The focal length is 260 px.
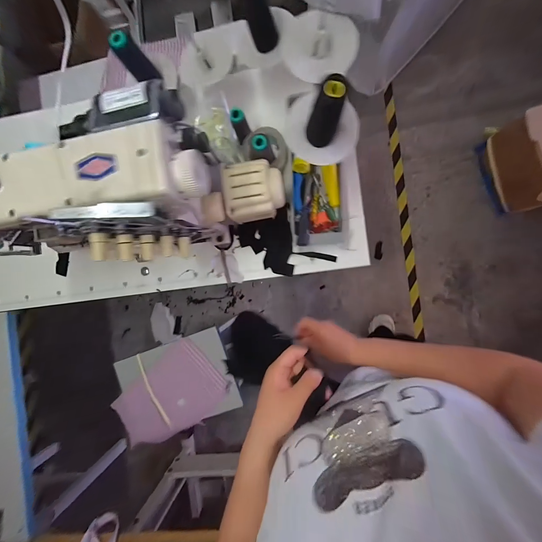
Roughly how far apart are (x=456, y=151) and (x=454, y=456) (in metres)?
1.586

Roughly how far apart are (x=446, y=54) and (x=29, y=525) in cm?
257.0

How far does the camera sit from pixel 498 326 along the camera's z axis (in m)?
1.292

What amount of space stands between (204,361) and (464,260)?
4.566ft

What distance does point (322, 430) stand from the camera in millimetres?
309

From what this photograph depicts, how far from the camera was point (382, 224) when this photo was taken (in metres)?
1.388

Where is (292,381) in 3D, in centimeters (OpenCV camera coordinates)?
(2.9, 14.3, 34.0)

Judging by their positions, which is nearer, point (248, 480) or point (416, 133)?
point (248, 480)

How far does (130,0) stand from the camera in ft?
4.759

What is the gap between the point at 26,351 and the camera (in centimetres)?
151.8

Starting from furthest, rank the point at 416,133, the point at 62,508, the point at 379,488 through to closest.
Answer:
the point at 416,133, the point at 62,508, the point at 379,488

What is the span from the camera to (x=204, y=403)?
0.969 m

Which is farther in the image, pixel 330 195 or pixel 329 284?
pixel 329 284

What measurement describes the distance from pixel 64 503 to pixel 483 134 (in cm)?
251.7

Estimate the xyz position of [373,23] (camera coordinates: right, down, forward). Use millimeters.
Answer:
(428, -1030, 1086)

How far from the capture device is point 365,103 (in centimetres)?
133.3

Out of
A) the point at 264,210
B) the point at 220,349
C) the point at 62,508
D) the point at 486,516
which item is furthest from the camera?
the point at 62,508

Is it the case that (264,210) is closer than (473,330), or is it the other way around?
(264,210)

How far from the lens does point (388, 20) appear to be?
1.062 metres

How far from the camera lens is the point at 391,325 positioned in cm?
128.8

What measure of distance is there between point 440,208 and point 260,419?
1.467 m

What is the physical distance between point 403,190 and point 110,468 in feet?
6.844

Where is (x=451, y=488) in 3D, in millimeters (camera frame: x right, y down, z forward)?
(134, 162, 194)
